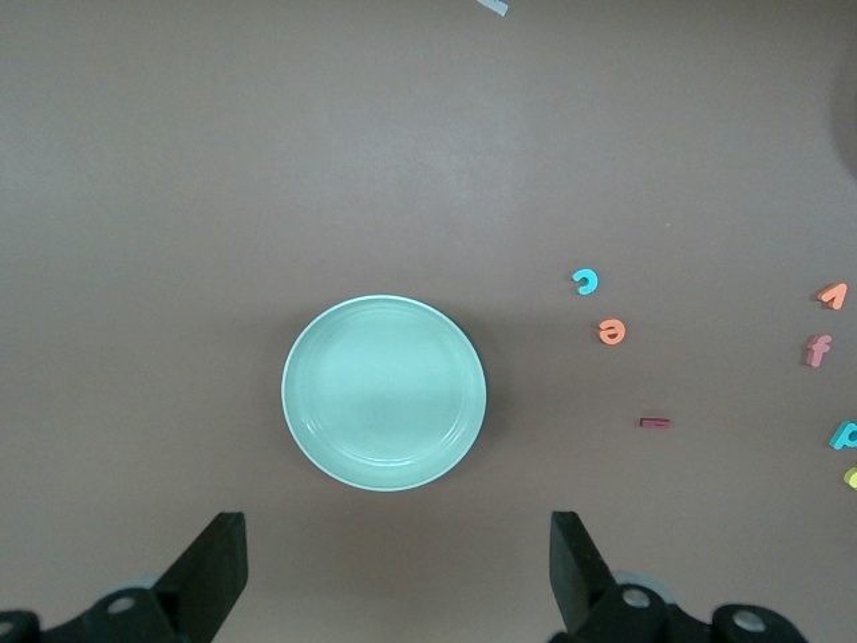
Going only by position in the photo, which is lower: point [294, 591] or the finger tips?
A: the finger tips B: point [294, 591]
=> B
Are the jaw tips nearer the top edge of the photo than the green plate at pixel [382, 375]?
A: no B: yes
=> A
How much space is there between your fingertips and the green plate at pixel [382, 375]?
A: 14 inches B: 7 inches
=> A
